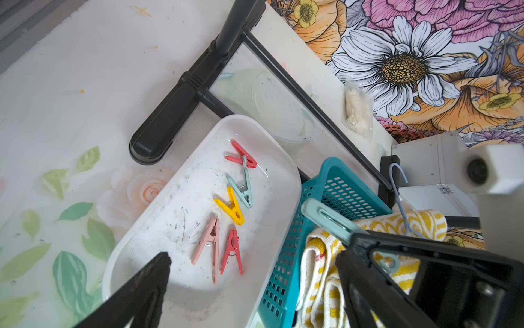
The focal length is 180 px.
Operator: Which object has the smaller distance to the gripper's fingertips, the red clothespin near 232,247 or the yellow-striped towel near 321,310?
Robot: The yellow-striped towel.
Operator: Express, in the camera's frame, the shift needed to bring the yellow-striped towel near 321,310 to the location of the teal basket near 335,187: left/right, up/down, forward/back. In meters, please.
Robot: Right 0.068 metres, up 0.108 metres, forward 0.120 metres.
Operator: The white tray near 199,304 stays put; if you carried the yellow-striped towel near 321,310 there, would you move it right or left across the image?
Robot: Left.
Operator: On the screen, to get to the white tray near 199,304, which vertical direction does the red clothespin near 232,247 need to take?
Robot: Down.
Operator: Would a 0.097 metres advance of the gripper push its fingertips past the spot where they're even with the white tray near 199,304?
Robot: Yes.
